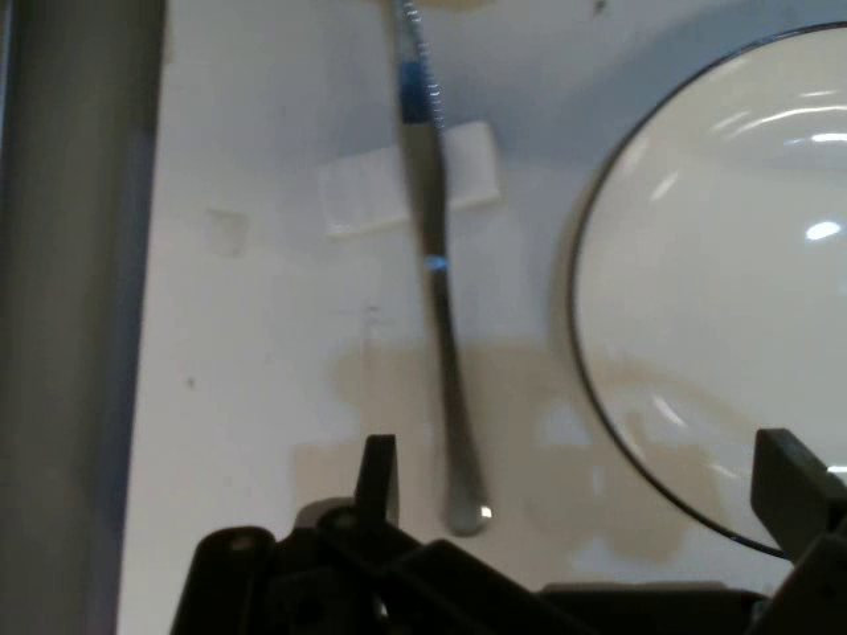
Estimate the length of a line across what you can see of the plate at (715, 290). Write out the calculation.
True size ~ 16.5 cm
Edges: (708, 66), (708, 527)
Size in the image = 527 - 66 = 461 px
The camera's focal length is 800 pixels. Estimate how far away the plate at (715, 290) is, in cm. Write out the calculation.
Distance = focal length * true size / size in the image = 800 * 16.5 / 461 = 28.6 cm
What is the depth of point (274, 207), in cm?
35.0
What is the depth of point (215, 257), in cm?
35.8
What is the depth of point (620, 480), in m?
0.322
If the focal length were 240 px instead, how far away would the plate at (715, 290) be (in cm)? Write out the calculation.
Distance = focal length * true size / size in the image = 240 * 16.5 / 461 = 8.6 cm
